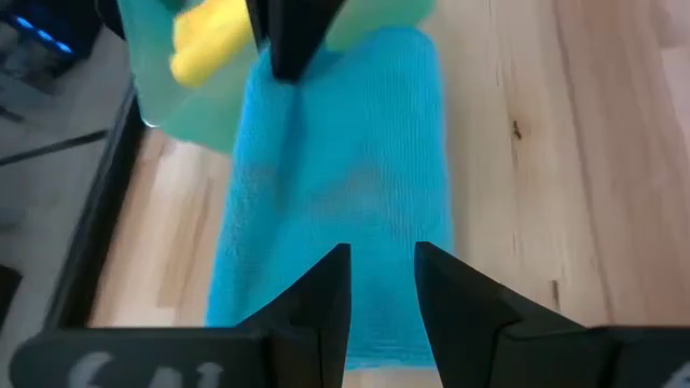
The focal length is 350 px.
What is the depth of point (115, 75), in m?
2.37
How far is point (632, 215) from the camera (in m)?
0.13
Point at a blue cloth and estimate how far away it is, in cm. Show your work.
Location: (339, 181)
Opposite edges: (232, 176), (449, 209)
Apparent size = √((449 − 232)² + (209 − 176)²) = 219 px
True size ≈ 8.1 cm
Distance from the camera = focal length × true size ÷ apparent size = 350 × 8.1 ÷ 219 = 12.9 cm
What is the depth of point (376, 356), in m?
0.12
